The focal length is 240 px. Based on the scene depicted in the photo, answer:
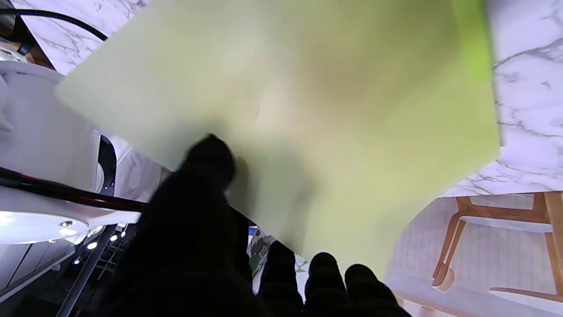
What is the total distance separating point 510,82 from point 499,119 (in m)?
0.050

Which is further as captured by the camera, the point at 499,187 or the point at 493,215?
the point at 493,215

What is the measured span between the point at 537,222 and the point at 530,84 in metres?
0.340

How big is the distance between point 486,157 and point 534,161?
65 mm

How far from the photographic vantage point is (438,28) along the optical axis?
0.167 metres

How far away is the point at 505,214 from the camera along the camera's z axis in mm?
426

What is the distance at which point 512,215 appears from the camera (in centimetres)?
41.6

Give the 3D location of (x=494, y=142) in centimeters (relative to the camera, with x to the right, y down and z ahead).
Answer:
(22.8, -2.7, 24.9)

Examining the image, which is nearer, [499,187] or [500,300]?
[499,187]

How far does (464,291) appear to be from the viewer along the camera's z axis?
43.3 centimetres

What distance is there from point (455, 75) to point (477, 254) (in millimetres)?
412

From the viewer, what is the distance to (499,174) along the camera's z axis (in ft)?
1.007

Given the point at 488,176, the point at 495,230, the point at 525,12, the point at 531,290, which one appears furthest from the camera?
the point at 495,230

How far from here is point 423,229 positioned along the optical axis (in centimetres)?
52.7

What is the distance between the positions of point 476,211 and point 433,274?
5.88 inches

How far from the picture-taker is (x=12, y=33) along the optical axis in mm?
729

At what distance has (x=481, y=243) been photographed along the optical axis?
44.2cm

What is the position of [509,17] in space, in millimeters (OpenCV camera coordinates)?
(153, -99, 154)

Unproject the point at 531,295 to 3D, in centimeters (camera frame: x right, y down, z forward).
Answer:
(40.1, 19.8, 36.7)

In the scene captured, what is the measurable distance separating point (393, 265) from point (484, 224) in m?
0.195

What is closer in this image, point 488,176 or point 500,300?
point 488,176

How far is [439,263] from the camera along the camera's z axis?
481mm

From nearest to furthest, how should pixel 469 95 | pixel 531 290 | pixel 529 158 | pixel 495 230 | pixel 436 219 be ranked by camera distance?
1. pixel 469 95
2. pixel 529 158
3. pixel 531 290
4. pixel 495 230
5. pixel 436 219
